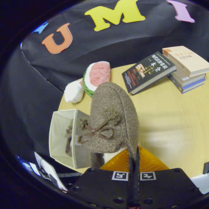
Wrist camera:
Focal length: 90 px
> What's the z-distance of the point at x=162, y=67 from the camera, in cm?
32.1
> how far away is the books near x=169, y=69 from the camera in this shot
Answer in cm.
29.6
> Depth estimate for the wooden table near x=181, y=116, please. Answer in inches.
11.0
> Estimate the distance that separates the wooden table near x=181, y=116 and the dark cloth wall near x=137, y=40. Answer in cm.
61.7
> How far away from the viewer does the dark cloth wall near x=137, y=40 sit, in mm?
475
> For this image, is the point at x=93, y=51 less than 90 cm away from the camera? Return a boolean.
true
